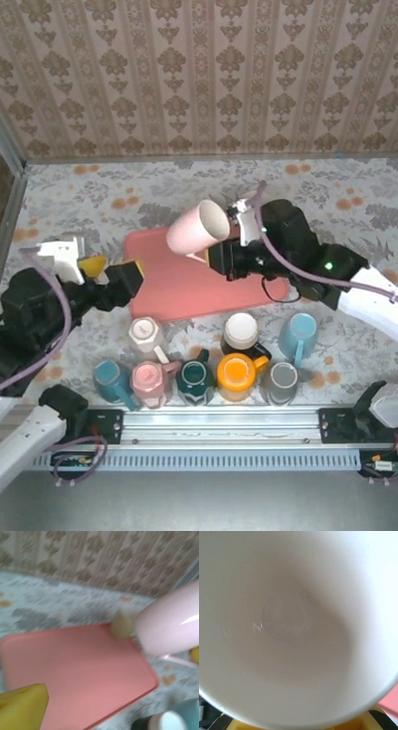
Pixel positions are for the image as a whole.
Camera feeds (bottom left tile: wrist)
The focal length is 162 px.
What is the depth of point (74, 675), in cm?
39.7
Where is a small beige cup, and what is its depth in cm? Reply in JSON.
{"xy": [123, 622], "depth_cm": 49.0}
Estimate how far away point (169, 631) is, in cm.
18.1
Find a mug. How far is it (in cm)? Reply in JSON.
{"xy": [181, 622], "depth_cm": 17.7}
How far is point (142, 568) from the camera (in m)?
0.756
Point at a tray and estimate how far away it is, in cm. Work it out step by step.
Location: (69, 672)
Edge pixels: (7, 688), (151, 668)
Size in the image = √((151 - 7)² + (688 - 668)²) = 145 px
Actual size ≈ 38.7 cm
Depth = focal length × actual size / size in the image = 162 × 38.7 / 145 = 43.2 cm
